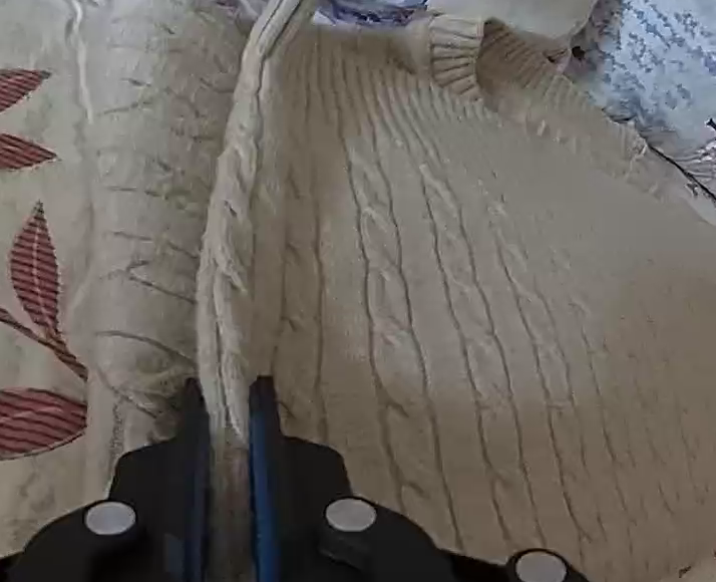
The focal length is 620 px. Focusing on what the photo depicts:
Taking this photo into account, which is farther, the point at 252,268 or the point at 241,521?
the point at 252,268

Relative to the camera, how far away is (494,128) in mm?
271

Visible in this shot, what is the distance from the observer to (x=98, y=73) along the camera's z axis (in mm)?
174

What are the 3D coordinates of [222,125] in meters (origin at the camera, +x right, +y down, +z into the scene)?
(-0.037, -0.046, 0.165)

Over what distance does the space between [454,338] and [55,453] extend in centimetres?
10.7

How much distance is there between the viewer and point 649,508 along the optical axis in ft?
0.583

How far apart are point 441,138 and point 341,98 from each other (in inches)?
1.78

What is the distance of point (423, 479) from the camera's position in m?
0.141

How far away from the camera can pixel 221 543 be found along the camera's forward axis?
0.320 feet

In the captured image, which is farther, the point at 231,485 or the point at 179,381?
the point at 179,381

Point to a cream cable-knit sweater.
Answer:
(484, 276)

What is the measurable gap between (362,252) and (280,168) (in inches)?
1.28

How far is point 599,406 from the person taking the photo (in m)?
0.189

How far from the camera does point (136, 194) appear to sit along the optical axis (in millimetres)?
141

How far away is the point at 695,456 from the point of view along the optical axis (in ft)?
0.683

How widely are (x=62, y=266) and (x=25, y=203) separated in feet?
0.068

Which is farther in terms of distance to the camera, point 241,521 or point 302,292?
point 302,292

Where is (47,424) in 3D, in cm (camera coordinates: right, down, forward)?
(-6.3, 2.9, 11.4)
